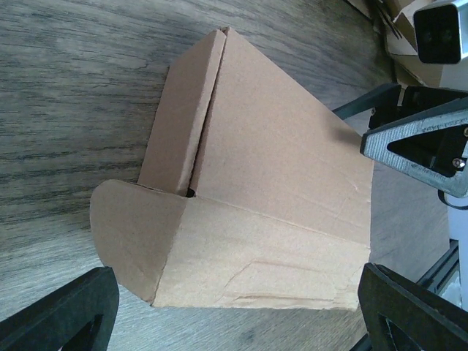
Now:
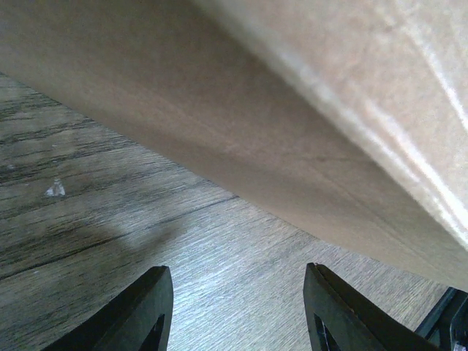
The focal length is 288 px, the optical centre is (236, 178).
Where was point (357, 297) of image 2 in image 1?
on the gripper
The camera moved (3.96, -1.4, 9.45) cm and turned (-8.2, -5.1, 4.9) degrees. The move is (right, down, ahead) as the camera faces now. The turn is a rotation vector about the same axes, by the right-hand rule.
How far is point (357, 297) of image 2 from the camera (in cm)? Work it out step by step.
Match in image 1: it moves with the camera, so can't triangulate
Depth by eye ≈ 6.8 cm
